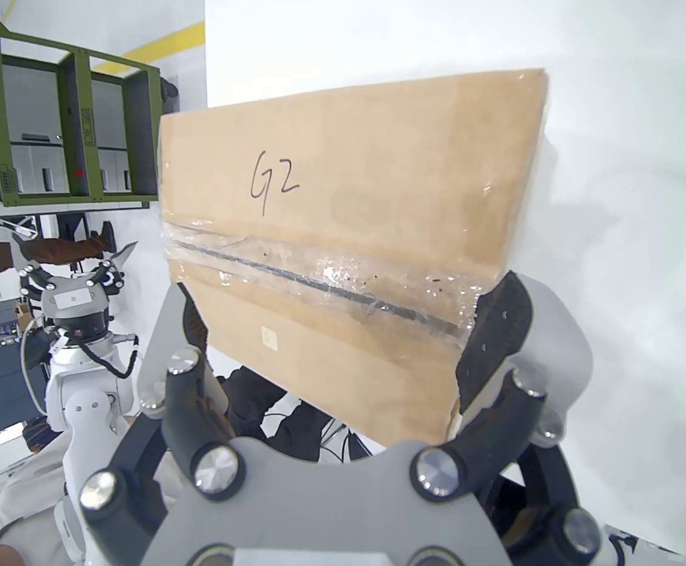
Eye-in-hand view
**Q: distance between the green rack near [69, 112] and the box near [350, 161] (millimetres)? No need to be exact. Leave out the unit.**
1744

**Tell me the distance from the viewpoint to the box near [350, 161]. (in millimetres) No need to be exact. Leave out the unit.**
171

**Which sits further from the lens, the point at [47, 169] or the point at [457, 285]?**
point at [47, 169]

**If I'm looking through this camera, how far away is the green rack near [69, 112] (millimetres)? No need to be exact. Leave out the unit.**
1180

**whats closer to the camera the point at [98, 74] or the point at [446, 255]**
point at [446, 255]

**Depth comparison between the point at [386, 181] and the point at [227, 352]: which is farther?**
point at [227, 352]

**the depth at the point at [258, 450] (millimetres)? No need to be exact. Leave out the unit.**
70

